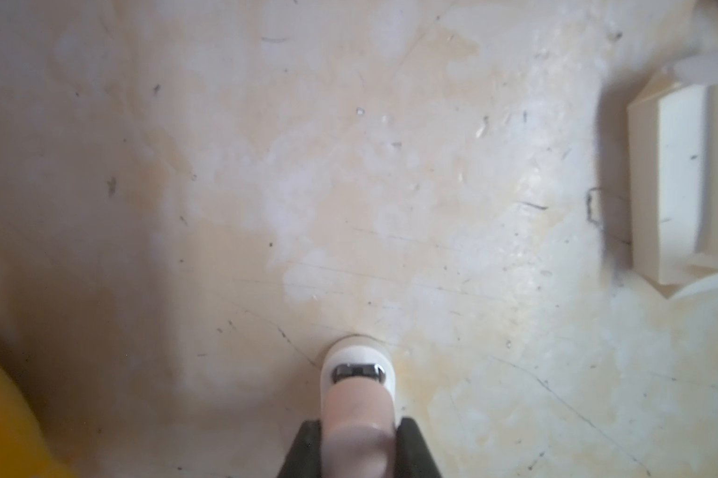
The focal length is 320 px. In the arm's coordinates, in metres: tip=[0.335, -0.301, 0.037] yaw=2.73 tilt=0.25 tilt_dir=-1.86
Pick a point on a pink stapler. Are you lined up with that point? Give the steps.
Pink stapler: pixel (357, 394)
Where the gripper would land: (355, 442)
Error right in the image ≈ 0.000 m
Error up in the image ≈ 0.014 m
Image right, in the arm's axes = (cos(yaw), sin(yaw)) = (cos(2.73), sin(2.73)) = (-0.916, 0.400)
Image up, in the arm's axes = (-sin(yaw), cos(yaw)) = (-0.400, -0.916)
Move = error right · image right + error up · image up = 0.000 · (-0.916, 0.400) + 0.014 · (-0.400, -0.916) = (-0.006, -0.013) m
New position = tip + move = (0.335, -0.301) + (-0.006, -0.013) = (0.329, -0.314) m
Distance to move = √((-0.006)² + (-0.013)²) = 0.014 m
Lined up (within 0.02 m)? 0.014 < 0.02, so yes
